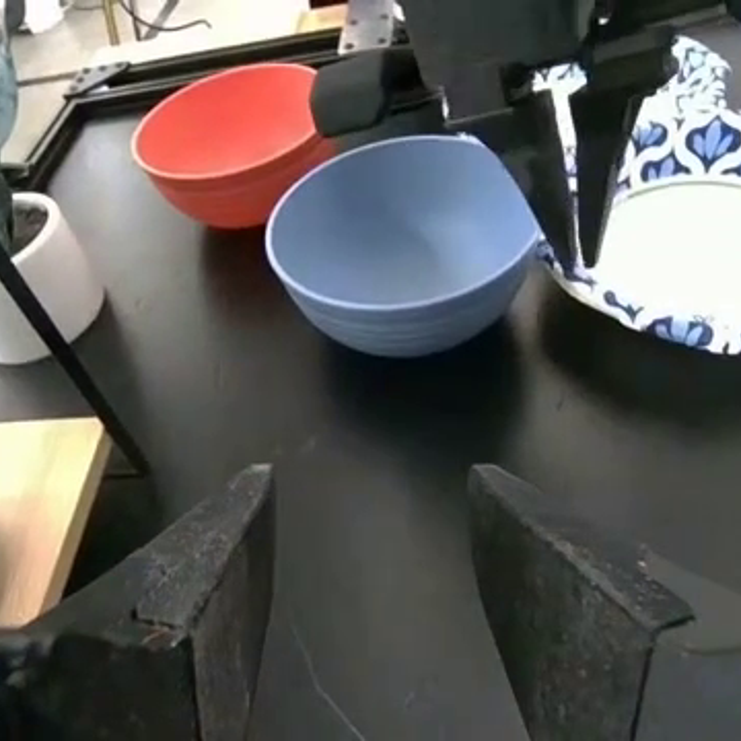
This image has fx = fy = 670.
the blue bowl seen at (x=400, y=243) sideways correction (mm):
44 to the right
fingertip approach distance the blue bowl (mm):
326
